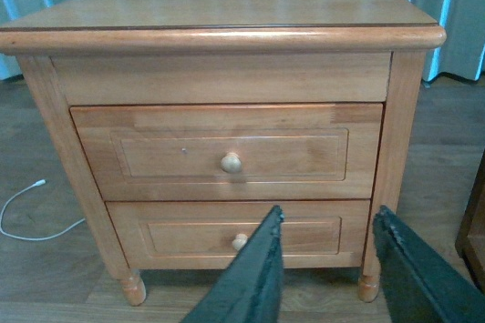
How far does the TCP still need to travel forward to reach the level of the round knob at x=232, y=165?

about 30.3 centimeters

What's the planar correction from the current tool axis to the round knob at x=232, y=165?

8.6 centimeters to the left, then 19.7 centimeters down

